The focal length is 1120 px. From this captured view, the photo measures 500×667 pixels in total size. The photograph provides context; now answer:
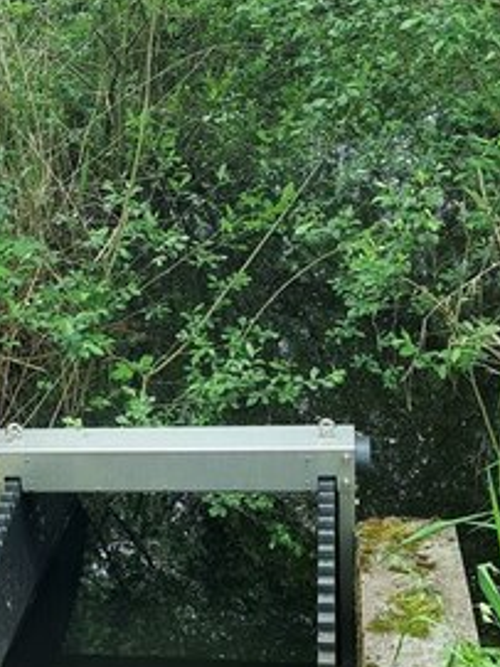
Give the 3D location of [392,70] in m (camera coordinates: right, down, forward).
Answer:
(0.46, -0.85, 3.83)

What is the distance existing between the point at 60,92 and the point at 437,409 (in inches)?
73.4

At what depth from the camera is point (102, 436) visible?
3184 mm

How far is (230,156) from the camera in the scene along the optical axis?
4.51m

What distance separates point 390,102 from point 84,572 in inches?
75.5

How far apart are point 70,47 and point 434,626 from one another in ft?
8.45

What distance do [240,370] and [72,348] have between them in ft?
1.83

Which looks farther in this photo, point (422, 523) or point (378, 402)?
point (378, 402)

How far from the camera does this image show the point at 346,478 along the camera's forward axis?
313 cm

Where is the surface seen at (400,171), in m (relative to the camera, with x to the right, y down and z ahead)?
(0.50, -0.55, 3.97)

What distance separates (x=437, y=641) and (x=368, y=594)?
0.25 m

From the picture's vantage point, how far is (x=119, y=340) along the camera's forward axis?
4120 millimetres

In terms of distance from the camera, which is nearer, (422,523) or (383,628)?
(383,628)

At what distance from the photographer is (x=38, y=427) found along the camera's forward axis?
12.3ft

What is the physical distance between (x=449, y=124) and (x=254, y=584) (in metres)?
1.68

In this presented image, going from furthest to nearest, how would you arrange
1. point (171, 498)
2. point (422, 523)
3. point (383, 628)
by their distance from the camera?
1. point (171, 498)
2. point (422, 523)
3. point (383, 628)

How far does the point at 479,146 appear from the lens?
3729 millimetres

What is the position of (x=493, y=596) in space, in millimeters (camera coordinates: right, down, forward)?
(466, 509, 2185)

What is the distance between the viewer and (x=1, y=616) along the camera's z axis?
9.89ft

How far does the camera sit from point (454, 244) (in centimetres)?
451

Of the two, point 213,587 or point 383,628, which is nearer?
point 383,628

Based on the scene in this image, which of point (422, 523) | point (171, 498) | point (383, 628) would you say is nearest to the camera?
point (383, 628)

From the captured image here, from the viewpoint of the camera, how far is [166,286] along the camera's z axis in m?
4.49
